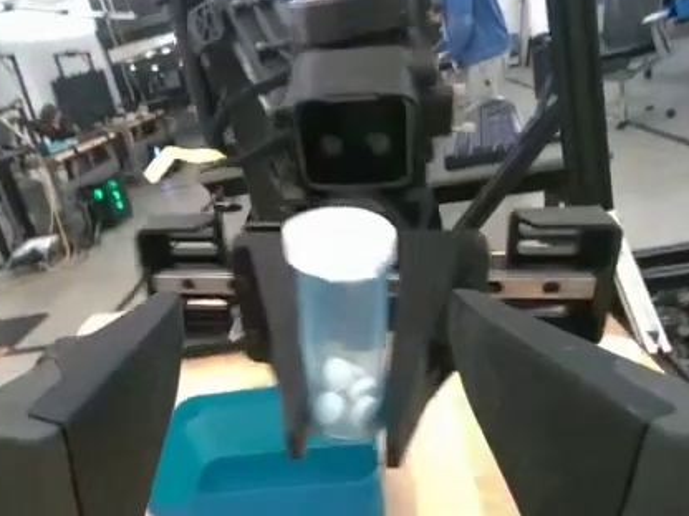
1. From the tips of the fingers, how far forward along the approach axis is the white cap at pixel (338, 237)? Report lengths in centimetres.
2.8 cm
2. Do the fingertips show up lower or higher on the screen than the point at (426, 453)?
higher
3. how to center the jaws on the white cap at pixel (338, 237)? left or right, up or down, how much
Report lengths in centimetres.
right: 0.7 cm and up: 0.6 cm
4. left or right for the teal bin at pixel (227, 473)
left
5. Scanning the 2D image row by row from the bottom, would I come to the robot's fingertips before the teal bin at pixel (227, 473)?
no
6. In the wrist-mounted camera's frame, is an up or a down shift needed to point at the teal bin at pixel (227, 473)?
down
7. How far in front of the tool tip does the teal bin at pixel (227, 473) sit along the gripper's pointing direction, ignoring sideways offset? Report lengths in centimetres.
28.2 cm
